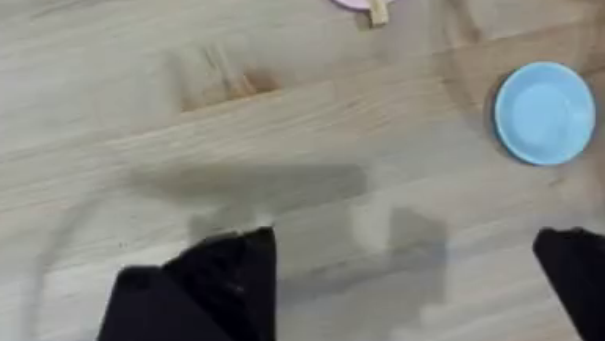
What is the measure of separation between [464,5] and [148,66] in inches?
9.68

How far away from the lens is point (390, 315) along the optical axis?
43.0 centimetres

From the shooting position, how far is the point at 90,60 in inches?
16.29

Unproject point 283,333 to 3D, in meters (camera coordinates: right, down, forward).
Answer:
(-0.014, 0.121, 0.418)

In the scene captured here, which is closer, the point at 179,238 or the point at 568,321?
the point at 179,238

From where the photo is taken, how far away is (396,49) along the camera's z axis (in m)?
0.45

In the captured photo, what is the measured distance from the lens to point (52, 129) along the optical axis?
40.6 cm

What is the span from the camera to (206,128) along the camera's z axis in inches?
16.60

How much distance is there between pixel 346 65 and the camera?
0.44 m

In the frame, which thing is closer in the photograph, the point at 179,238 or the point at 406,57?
the point at 179,238

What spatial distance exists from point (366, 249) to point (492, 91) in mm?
157

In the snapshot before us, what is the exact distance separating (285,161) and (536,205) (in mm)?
199

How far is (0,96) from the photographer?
40.3 cm

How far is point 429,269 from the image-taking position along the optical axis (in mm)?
437

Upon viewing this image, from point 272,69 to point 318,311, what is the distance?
18.4cm

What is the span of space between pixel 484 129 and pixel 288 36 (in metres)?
0.17

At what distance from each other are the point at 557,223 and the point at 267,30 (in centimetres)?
26.8

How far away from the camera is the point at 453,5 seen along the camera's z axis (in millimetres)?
455

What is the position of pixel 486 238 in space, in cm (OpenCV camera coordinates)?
(14.1, 5.2, 44.5)

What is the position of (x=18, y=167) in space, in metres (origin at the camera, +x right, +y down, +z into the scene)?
(-0.203, -0.002, 0.401)

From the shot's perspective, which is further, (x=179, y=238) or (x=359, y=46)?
(x=359, y=46)
